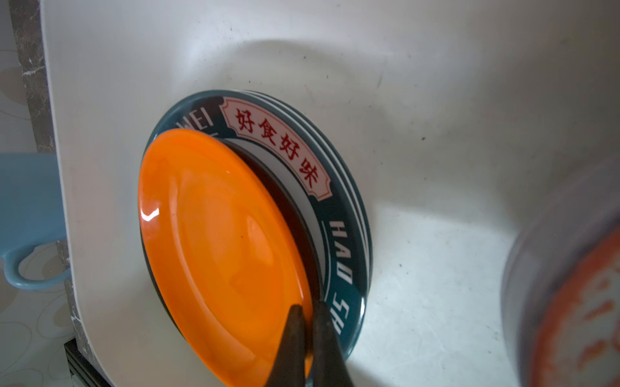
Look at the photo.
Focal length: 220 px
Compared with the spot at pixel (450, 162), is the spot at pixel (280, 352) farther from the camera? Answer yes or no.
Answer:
No
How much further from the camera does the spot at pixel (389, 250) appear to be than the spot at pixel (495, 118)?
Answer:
0.033 meters
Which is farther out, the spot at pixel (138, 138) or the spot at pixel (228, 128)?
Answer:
The spot at pixel (138, 138)
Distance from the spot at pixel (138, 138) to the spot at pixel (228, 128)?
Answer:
0.085 meters
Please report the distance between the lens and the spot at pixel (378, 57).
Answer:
0.108 meters
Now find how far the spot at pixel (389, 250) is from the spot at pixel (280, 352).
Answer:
0.083 meters
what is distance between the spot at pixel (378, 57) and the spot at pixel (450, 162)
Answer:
0.060 meters
